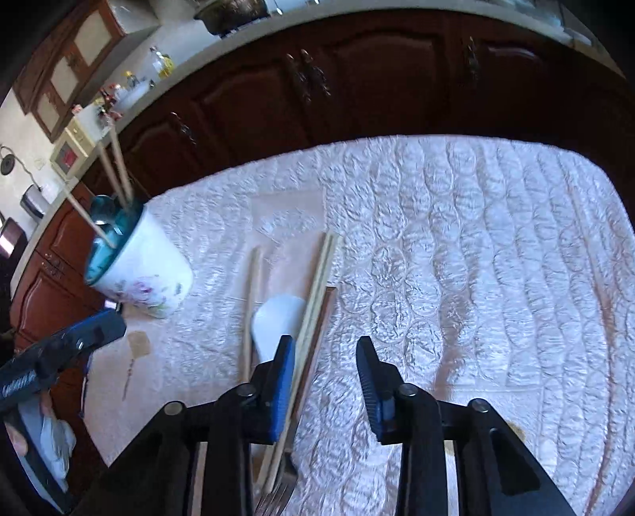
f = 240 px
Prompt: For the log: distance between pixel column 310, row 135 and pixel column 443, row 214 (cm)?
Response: 55.8 centimetres

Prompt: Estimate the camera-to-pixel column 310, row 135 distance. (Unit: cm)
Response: 61.1 centimetres

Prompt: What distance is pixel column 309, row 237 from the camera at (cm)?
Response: 25.0 centimetres

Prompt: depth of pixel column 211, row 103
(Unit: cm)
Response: 51.1 centimetres

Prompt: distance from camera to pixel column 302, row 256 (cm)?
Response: 24.2 centimetres

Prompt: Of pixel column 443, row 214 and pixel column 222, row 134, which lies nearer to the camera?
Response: Pixel column 443, row 214

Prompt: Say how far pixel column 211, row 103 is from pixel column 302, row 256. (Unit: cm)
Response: 63.0 centimetres

